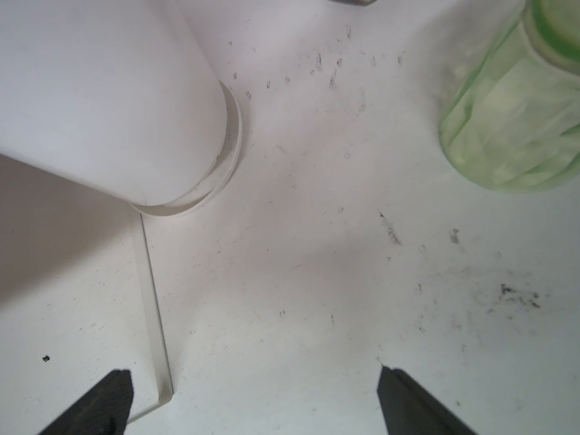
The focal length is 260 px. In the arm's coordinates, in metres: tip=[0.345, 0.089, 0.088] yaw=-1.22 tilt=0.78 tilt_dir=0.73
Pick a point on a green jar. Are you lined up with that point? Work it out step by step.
Green jar: pixel (527, 102)
Where the gripper would land if it went straight down: (299, 349)
Gap right in the picture ≈ 0.105 m
Gap up in the picture ≈ 0.099 m
Picture right, in the arm's axes = (cos(yaw), sin(yaw)) = (cos(-1.22), sin(-1.22)) = (0.344, -0.939)
Picture up, in the arm's axes = (-sin(yaw), cos(yaw)) = (0.939, 0.344)
Move = gap right × picture right + gap up × picture up = 0.105 × (0.344, -0.939) + 0.099 × (0.939, 0.344) = (0.129, -0.065) m
Goal = tip + move = (0.345, 0.089) + (0.129, -0.065) = (0.474, 0.024) m
Length of the move = √(0.129² + (-0.065)²) = 0.144 m
Lined up (within 0.02 m)? 0.144 ≥ 0.02, so no
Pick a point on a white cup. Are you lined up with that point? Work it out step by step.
White cup: pixel (60, 102)
Where the gripper would land if it went straight down: (299, 349)
Gap right in the picture ≈ -0.058 m
Gap up in the picture ≈ 0.091 m
Picture right, in the arm's axes = (cos(yaw), sin(yaw)) = (cos(-1.22), sin(-1.22)) = (0.344, -0.939)
Picture up, in the arm's axes = (-sin(yaw), cos(yaw)) = (0.939, 0.344)
Move = gap right × picture right + gap up × picture up = -0.058 × (0.344, -0.939) + 0.091 × (0.939, 0.344) = (0.065, 0.086) m
Goal = tip + move = (0.345, 0.089) + (0.065, 0.086) = (0.410, 0.175) m
Length of the move = √(0.065² + 0.086²) = 0.108 m
Lined up (within 0.02 m)? 0.108 ≥ 0.02, so no
